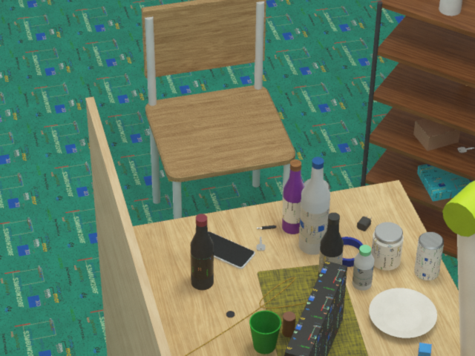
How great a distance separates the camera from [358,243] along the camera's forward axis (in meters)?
3.615

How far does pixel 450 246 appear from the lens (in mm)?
4778

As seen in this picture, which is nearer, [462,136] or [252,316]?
[252,316]

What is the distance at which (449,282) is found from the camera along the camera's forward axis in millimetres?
3542

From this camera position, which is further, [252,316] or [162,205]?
[162,205]

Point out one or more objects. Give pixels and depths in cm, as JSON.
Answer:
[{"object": "plate", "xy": [403, 312], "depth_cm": 345.3}, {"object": "cube", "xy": [424, 349], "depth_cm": 332.4}]

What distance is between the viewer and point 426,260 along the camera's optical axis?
137.54 inches

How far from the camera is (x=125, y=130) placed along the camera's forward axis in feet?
17.309

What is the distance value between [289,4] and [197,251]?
2.717 meters

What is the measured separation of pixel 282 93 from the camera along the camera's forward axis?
546.2cm

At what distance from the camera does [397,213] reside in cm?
373.9

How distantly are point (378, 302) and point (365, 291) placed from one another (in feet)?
0.204

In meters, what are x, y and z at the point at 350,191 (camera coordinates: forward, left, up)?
(3.807, -0.320, -0.039)

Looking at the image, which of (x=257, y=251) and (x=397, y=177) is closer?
(x=257, y=251)

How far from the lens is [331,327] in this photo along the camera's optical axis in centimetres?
329.7

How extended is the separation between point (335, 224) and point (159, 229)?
0.547 m

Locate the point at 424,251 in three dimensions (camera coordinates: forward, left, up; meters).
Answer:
(3.478, -0.483, -0.191)

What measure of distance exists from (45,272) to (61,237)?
0.180m
